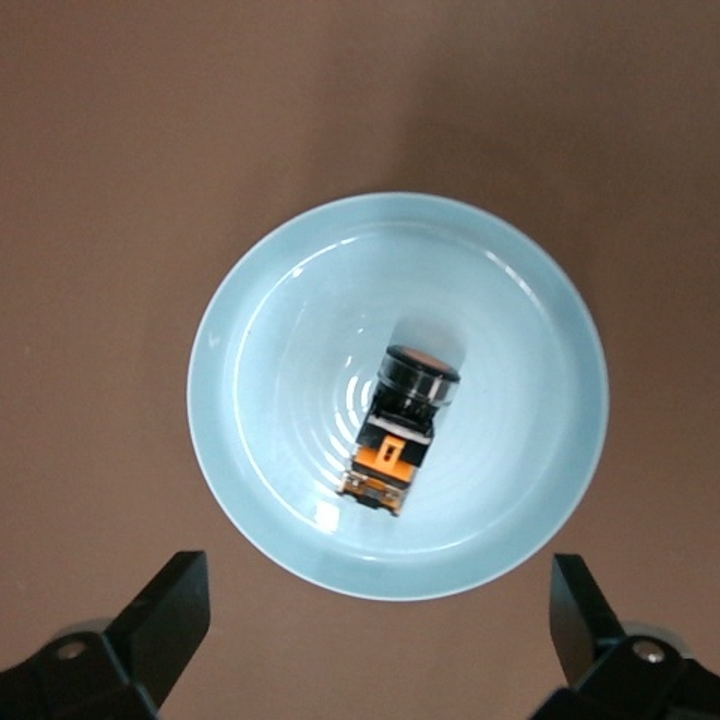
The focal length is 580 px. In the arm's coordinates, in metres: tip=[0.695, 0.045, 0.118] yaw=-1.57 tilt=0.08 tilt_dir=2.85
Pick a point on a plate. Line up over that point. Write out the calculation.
Plate: at (279, 389)
Spot straight below the gripper: (396, 485)
Error right in the image ≈ -0.055 m
Error up in the image ≈ 0.036 m
Image right, in the arm's axes = (cos(yaw), sin(yaw)) = (cos(-1.57), sin(-1.57)) = (0.001, -1.000)
Image up, in the arm's axes = (-sin(yaw), cos(yaw)) = (1.000, 0.001)
Move = error right × image right + error up × image up = -0.055 × (0.001, -1.000) + 0.036 × (1.000, 0.001) = (0.036, 0.055) m
Target = tip + move = (0.695, 0.045) + (0.036, 0.055) = (0.731, 0.100) m
Length of the move = √(0.036² + 0.055²) = 0.066 m
Already lined up (within 0.02 m)? 0.066 ≥ 0.02, so no
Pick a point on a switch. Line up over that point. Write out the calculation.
Switch: at (402, 426)
Spot straight below the gripper: (396, 485)
Error right in the image ≈ 0.003 m
Error up in the image ≈ 0.025 m
Image right, in the arm's axes = (cos(yaw), sin(yaw)) = (cos(-1.57), sin(-1.57)) = (0.001, -1.000)
Image up, in the arm's axes = (-sin(yaw), cos(yaw)) = (1.000, 0.001)
Move = error right × image right + error up × image up = 0.003 × (0.001, -1.000) + 0.025 × (1.000, 0.001) = (0.025, -0.003) m
Target = tip + move = (0.695, 0.045) + (0.025, -0.003) = (0.720, 0.042) m
Length of the move = √(0.025² + (-0.003)²) = 0.025 m
Already lined up (within 0.02 m)? 0.025 ≥ 0.02, so no
